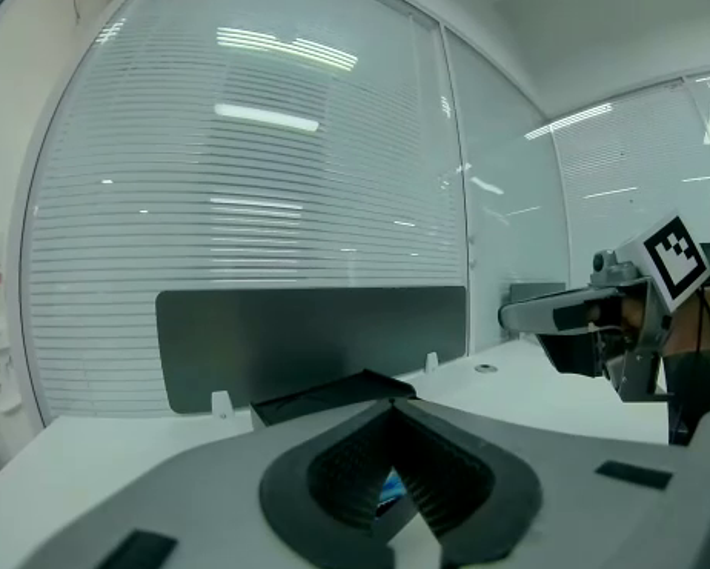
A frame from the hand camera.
Euclidean distance point (529, 308) to point (510, 257) (centimetres): 92.0
dist point (380, 363) to point (320, 277) (centimetres): 25.9
point (361, 205) depth (from camera) (centimetres): 59.1
